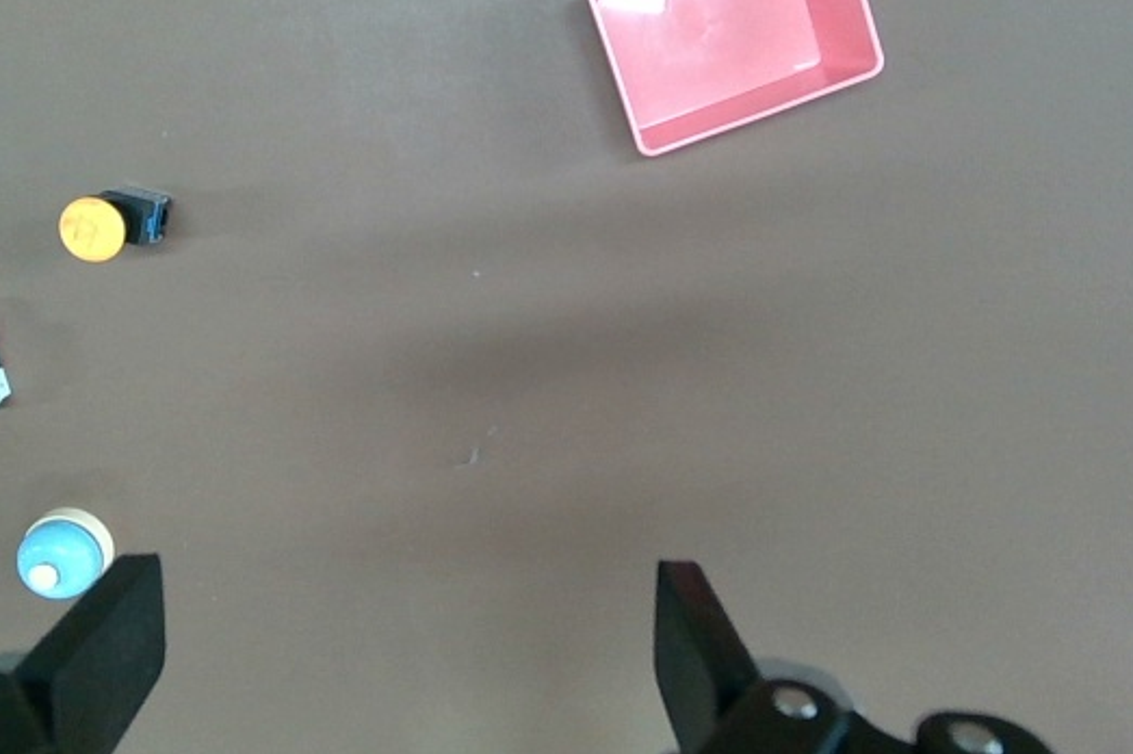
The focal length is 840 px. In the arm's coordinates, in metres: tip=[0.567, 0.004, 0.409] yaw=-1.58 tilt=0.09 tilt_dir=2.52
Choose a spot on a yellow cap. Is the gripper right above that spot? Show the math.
Yellow cap: at (89, 224)
Where the gripper would land: (483, 249)
Gap right in the picture ≈ -0.230 m
Gap up in the picture ≈ 0.028 m
Picture right, in the arm's axes = (cos(yaw), sin(yaw)) = (cos(-1.58), sin(-1.58)) = (-0.009, -1.000)
Picture up, in the arm's axes = (-sin(yaw), cos(yaw)) = (1.000, -0.009)
Move = gap right × picture right + gap up × picture up = -0.230 × (-0.009, -1.000) + 0.028 × (1.000, -0.009) = (0.030, 0.230) m
Target = tip + move = (0.567, 0.004) + (0.030, 0.230) = (0.597, 0.234) m
Distance to move = √(0.030² + 0.230²) = 0.232 m
Lined up (within 0.02 m)? 0.232 ≥ 0.02, so no
